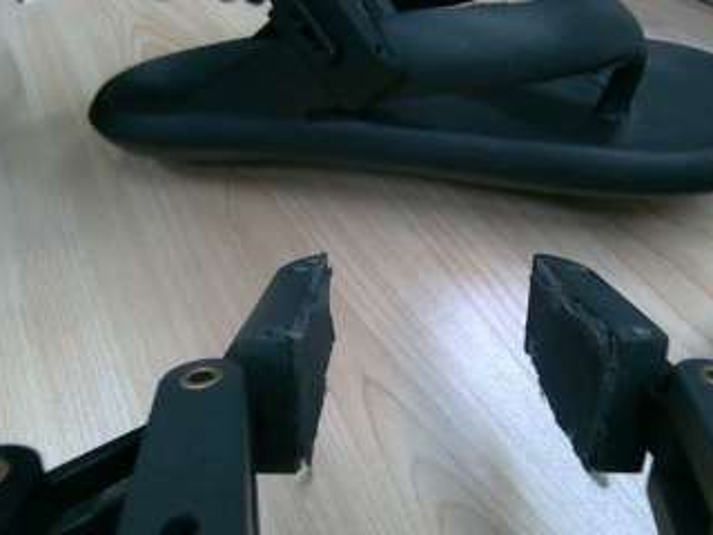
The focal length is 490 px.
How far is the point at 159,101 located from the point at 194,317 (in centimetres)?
10.4

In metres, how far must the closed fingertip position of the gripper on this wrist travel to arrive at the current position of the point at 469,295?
0.069

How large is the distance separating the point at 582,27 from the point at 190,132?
6.25 inches

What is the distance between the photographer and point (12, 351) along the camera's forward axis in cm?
20.5

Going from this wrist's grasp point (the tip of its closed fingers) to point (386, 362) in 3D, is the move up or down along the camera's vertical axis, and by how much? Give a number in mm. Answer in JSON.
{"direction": "down", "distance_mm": 26}

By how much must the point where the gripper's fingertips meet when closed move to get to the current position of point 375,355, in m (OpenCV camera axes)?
(-0.010, 0.024, 0.059)

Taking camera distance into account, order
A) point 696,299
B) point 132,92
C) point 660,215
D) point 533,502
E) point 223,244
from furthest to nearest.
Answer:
point 132,92, point 223,244, point 660,215, point 696,299, point 533,502

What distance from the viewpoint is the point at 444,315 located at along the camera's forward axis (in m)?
0.173

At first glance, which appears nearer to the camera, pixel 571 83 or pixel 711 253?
pixel 711 253

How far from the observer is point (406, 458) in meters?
0.150

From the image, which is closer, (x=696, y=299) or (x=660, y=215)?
(x=696, y=299)

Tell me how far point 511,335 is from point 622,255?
5.3cm

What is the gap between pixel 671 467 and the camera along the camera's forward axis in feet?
0.213

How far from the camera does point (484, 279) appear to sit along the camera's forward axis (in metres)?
0.177

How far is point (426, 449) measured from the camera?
15.0 centimetres

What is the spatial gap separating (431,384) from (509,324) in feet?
0.114

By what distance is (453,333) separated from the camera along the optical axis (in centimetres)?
16.9

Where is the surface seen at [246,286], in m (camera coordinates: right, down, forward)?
(-0.044, 0.008, 0.198)

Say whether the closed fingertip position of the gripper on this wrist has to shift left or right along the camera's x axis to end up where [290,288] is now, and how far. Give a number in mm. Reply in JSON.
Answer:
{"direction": "left", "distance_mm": 29}

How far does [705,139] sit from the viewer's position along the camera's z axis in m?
0.159

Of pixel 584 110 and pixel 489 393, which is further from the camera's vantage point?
pixel 584 110

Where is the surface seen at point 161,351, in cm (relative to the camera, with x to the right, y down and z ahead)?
(-7.4, 3.2, 19.0)

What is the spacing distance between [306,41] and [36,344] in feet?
0.530

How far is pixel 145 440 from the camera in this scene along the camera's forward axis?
60 millimetres

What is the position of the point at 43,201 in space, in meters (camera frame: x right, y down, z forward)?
(-0.156, -0.033, 0.253)

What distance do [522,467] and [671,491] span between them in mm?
83

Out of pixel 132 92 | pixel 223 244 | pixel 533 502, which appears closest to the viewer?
pixel 533 502
